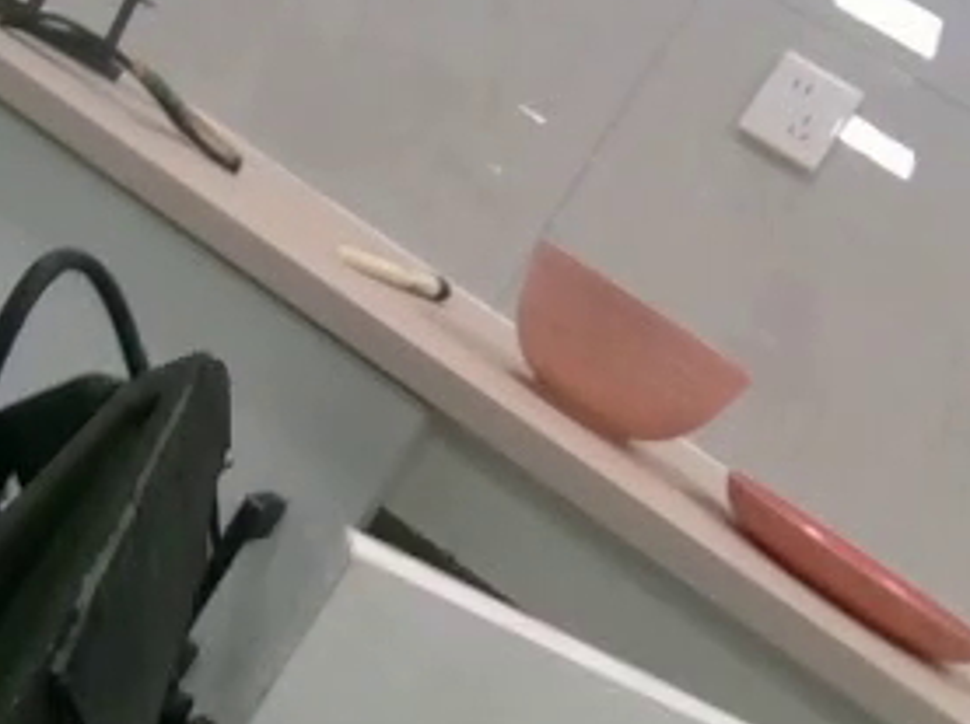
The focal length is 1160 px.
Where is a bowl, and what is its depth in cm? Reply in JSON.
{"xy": [628, 372], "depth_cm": 61.3}
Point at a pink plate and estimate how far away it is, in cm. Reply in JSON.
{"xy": [800, 543], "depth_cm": 57.0}
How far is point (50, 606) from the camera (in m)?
0.090
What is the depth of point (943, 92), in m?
1.023
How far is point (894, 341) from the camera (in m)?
1.029
